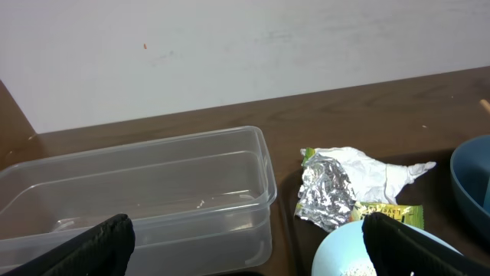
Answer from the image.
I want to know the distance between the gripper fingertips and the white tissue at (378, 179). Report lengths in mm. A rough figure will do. 267
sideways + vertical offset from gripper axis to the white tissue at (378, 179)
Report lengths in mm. 163 right, then 108 down
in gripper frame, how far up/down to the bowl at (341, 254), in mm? 119 down
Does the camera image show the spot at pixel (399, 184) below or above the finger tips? above
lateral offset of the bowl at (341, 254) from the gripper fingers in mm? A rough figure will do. 85 right
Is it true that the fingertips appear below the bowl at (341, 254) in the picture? no
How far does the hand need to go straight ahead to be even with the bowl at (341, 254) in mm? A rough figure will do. 83
